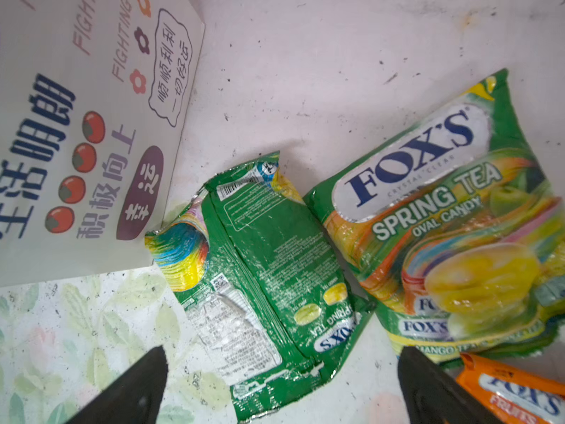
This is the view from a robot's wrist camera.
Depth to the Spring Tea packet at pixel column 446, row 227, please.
It's roughly 0.130 m from the lens.
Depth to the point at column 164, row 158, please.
It's roughly 0.199 m from the lens.
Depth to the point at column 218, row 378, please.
It's roughly 0.192 m from the lens.
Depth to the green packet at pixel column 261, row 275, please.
It's roughly 0.156 m from the lens.
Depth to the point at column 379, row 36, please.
It's roughly 0.181 m from the lens.
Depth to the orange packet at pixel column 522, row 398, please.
It's roughly 0.125 m from the lens.
